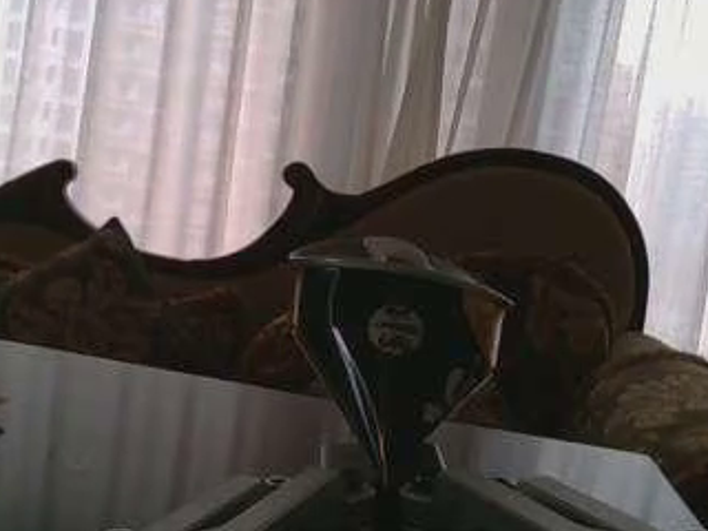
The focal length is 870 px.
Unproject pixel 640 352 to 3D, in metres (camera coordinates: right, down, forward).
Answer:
(0.542, 0.166, 1.655)

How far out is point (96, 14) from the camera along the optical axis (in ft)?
8.242

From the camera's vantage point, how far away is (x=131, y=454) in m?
0.535

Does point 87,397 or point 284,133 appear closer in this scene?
point 87,397

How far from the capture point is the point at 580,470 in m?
0.640

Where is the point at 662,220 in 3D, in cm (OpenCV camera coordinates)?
(88.3, -13.0, 250.1)

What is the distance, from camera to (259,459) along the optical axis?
1.853 feet

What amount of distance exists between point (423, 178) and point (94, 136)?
1.137 m

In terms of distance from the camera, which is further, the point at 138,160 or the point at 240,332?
the point at 138,160

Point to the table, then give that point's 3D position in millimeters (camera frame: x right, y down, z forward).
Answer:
(189, 474), at (-100, 126, 521)

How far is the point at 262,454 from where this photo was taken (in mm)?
575

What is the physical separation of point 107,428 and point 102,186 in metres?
2.107

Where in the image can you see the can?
(392, 341)

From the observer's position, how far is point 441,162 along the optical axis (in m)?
1.928

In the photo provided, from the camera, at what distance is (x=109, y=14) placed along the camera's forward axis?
8.236 feet

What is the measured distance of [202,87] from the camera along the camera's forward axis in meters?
2.522

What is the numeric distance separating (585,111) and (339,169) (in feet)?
2.366

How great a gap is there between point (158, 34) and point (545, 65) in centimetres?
112.4

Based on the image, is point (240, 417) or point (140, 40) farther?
point (140, 40)
